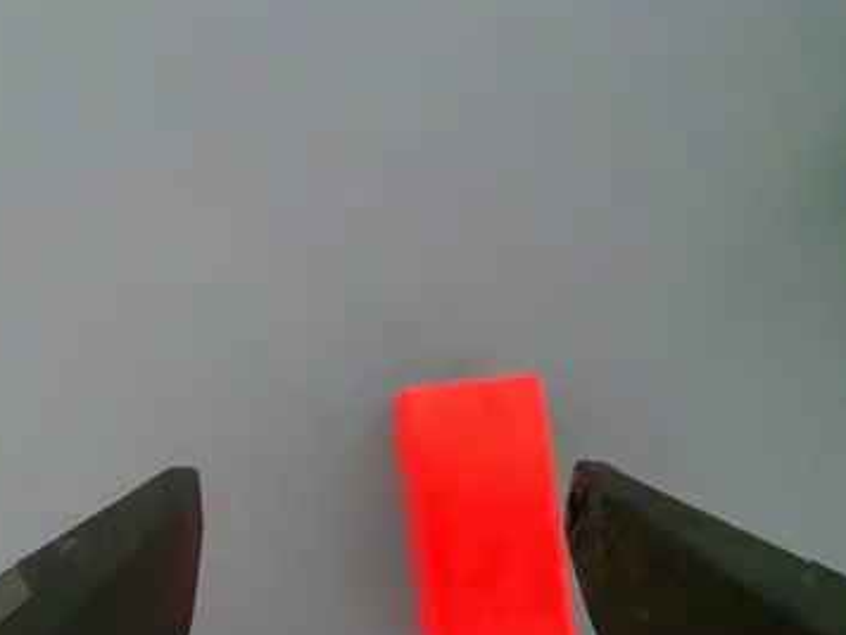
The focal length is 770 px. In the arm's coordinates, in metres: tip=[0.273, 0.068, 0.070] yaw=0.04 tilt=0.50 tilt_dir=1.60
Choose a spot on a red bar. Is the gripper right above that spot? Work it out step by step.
Red bar: pixel (483, 526)
Going straight down, the gripper lands at: (353, 503)
Error right in the picture ≈ 0.025 m
Error up in the picture ≈ -0.005 m
Picture right, in the arm's axes = (cos(yaw), sin(yaw)) = (cos(0.04), sin(0.04)) = (0.999, 0.040)
Picture up, in the arm's axes = (-sin(yaw), cos(yaw)) = (-0.040, 0.999)
Move = error right * picture right + error up * picture up = 0.025 * (0.999, 0.040) + (-0.005) * (-0.040, 0.999) = (0.025, -0.004) m
New position = tip + move = (0.273, 0.068) + (0.025, -0.004) = (0.298, 0.064) m
Length of the move = sqrt(0.025^2 + (-0.004)^2) = 0.025 m
Lined up (within 0.02 m)? 0.025 >= 0.02, so no
